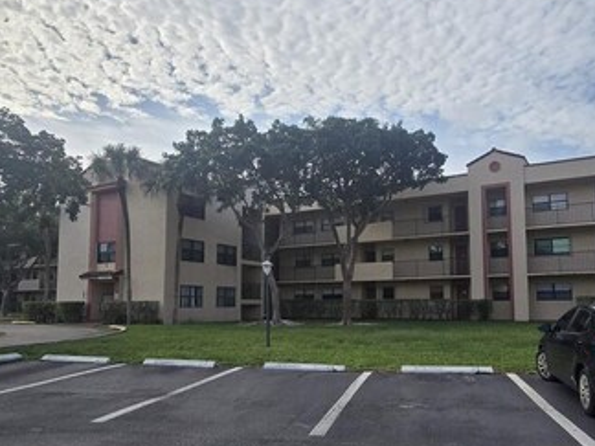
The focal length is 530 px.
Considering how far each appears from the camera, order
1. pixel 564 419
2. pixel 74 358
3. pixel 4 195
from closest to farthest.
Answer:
pixel 564 419
pixel 74 358
pixel 4 195

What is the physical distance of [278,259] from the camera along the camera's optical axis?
40413mm

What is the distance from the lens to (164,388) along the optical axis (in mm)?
9435

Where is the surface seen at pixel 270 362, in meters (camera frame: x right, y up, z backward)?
(-0.60, -3.25, -12.14)

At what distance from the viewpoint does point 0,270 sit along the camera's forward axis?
166 feet

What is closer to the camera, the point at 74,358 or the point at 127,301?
the point at 74,358

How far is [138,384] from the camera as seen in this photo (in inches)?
390

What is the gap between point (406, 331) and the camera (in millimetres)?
22276

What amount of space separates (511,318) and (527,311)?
3.32ft

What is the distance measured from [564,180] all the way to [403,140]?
32.0ft

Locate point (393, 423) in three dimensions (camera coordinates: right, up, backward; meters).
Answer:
(1.24, -2.56, -6.57)

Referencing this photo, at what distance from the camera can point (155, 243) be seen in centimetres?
3211

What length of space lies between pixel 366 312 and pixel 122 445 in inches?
1161

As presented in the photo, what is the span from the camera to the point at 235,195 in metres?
29.9

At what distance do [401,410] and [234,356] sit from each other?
22.4 ft

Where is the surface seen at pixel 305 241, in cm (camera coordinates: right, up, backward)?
(66, -144, -3853)

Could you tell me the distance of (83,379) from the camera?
425 inches

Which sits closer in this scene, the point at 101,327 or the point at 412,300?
the point at 101,327

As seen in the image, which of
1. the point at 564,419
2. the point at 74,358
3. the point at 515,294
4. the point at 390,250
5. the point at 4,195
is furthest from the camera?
the point at 390,250

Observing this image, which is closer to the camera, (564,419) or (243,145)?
(564,419)

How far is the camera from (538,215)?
98.1 feet

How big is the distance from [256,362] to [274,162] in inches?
654

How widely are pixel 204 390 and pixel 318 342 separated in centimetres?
841
